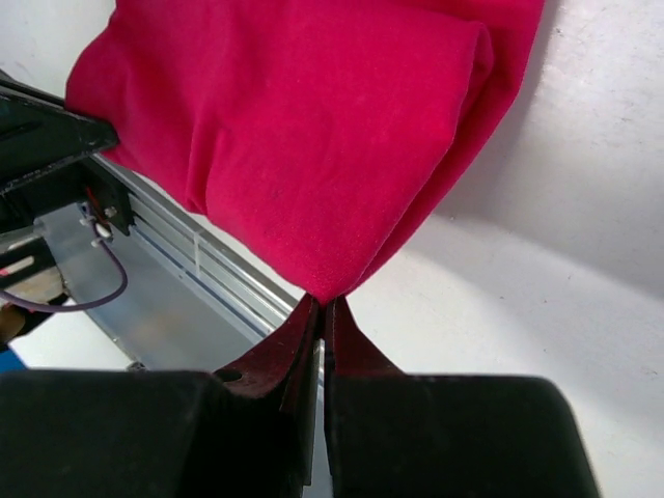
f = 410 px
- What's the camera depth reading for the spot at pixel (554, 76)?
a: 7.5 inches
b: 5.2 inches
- b: 5.2 inches
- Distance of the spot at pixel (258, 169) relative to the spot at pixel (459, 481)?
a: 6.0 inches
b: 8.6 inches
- a: 6.0 inches
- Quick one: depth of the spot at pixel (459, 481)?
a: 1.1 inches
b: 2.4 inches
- a: 1.1 inches
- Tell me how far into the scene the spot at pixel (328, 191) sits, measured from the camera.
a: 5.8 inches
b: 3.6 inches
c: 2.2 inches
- a: 5.8 inches
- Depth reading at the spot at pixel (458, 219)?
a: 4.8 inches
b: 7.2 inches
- b: 7.2 inches
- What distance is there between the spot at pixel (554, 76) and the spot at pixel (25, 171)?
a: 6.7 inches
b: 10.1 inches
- b: 10.1 inches
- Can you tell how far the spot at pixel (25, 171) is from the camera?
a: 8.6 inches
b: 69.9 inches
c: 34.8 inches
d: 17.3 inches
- a: 8.6 inches
